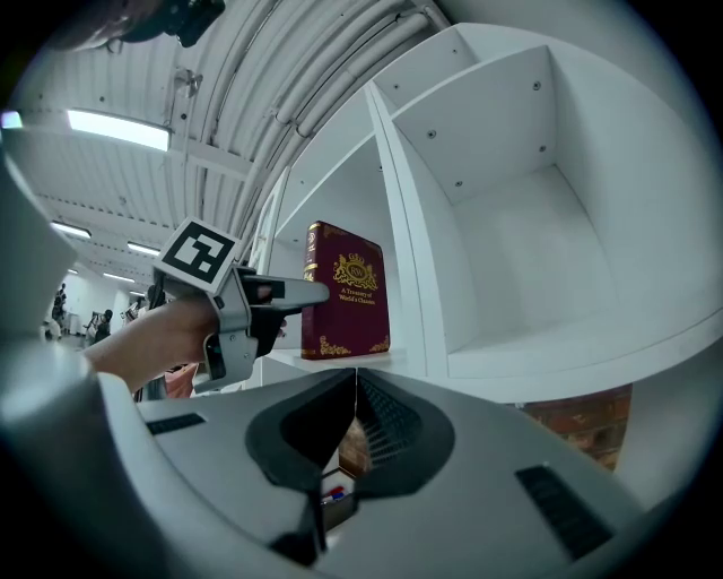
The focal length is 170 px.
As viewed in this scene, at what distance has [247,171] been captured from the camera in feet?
4.312

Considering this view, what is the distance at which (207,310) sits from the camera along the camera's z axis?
4.62 inches

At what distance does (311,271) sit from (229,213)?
271.6cm

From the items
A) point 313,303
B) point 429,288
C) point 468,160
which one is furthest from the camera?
point 468,160

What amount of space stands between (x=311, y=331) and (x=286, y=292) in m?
0.071

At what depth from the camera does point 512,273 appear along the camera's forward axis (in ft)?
0.828

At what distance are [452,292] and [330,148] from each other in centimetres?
60.8

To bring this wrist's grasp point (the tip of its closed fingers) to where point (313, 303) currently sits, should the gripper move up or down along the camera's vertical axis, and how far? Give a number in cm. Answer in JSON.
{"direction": "up", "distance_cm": 3.3}

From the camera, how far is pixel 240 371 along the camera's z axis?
0.444ft

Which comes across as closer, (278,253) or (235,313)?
(235,313)

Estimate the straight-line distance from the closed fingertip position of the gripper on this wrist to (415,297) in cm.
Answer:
6.7

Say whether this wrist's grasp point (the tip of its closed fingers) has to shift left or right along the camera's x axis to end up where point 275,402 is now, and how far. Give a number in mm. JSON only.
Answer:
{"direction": "left", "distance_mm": 28}

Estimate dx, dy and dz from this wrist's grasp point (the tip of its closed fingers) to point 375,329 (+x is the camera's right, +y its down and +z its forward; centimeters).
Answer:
(3.2, 2.1, 18.7)

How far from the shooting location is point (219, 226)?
221.7cm

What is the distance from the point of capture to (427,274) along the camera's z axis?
0.393 ft

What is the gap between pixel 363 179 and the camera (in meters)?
0.286

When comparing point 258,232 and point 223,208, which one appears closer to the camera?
point 258,232

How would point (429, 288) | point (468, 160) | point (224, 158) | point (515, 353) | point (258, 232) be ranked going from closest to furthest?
point (515, 353) < point (429, 288) < point (468, 160) < point (258, 232) < point (224, 158)

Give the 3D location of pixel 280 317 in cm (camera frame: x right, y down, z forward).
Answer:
(-9.8, 3.6, 19.3)

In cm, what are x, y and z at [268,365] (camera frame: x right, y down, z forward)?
(-23.0, 19.3, 36.9)

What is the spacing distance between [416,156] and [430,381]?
270mm

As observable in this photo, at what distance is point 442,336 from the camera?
10.4 cm

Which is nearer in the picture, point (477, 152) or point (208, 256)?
point (208, 256)

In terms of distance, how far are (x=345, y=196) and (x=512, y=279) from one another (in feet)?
1.185

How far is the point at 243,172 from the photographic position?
1.283m

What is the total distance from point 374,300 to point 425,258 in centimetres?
19.5

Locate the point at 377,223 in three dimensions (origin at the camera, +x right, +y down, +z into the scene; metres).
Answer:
(0.041, -0.162, 0.414)
